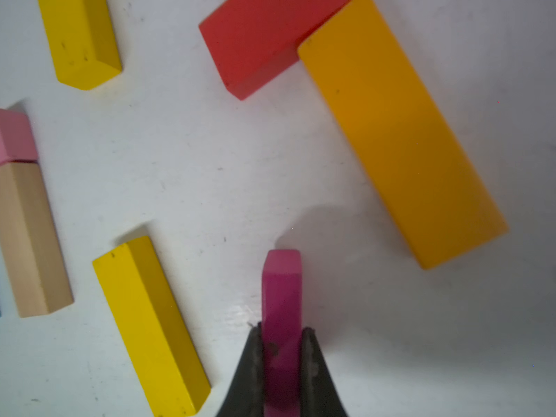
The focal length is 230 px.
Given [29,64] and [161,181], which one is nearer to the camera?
[161,181]

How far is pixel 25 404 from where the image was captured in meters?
0.179

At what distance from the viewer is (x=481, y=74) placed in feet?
0.281

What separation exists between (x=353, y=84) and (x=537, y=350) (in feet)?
0.389

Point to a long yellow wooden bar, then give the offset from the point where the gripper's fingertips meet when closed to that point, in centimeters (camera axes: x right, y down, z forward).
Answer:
[148,325], offset (-7.2, 0.5, 2.6)

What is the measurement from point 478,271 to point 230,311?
111mm

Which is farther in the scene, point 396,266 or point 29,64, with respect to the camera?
point 29,64

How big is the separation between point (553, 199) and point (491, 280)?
34 mm

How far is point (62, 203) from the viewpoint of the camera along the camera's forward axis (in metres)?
0.150

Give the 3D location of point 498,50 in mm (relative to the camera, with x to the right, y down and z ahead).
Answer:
(79, -53, 84)

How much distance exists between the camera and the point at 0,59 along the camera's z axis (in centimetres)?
15.2

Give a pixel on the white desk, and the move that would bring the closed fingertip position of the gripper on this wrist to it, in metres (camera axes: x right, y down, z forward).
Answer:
(197, 173), offset (-0.046, -0.067, 0.023)

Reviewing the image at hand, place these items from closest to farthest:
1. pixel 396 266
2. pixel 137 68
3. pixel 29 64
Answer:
pixel 396 266, pixel 137 68, pixel 29 64

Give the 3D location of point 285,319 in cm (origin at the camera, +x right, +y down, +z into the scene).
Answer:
(0.2, 3.5, 7.8)

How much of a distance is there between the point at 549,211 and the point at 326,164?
8.2 centimetres

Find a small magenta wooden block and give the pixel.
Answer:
(283,299)

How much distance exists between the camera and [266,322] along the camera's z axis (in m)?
0.078

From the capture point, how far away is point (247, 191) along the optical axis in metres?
0.112

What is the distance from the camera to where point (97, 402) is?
0.522ft

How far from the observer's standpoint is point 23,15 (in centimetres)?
14.4

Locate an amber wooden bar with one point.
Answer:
[403,133]
